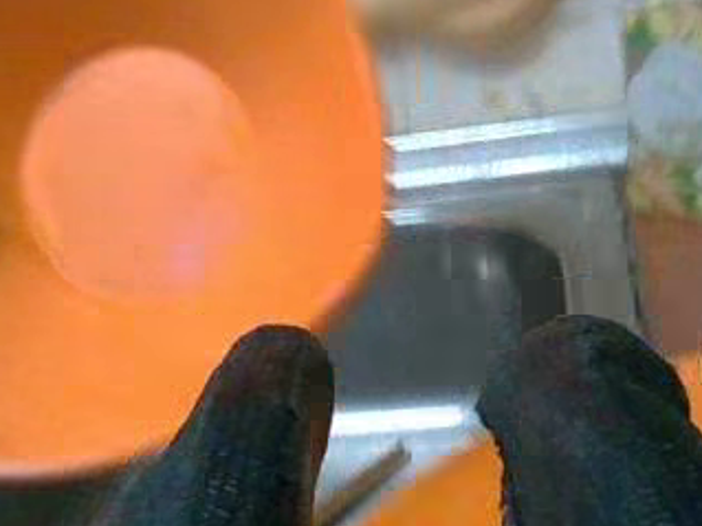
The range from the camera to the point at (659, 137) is 47.0cm.
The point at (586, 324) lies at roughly 9.4cm from the camera.
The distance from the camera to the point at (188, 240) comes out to 29.6cm.
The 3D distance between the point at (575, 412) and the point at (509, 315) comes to 46.3cm.
